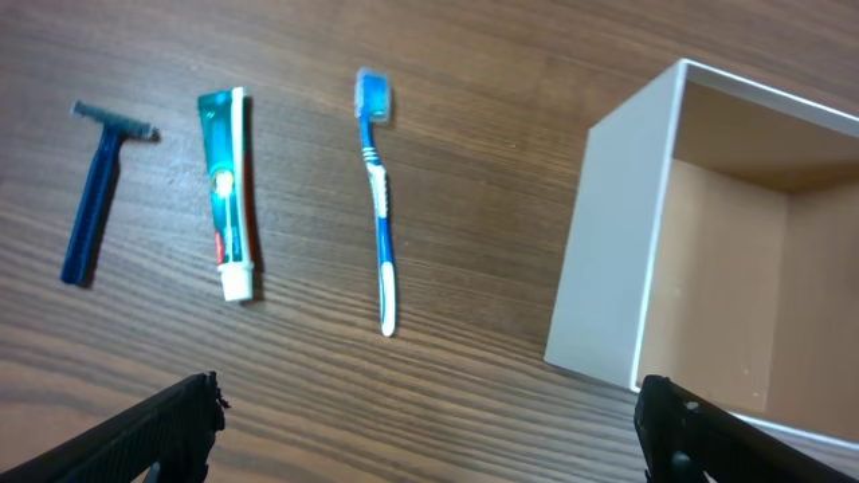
Question: In a 1x2 grid whose cells are indexed by decreasing x, which cell contains the toothpaste tube, column 0 or column 1?
Answer: column 1

Question: To put the toothpaste tube dead centre, is aiming the camera a bit more to the left the correct fix?
Answer: yes

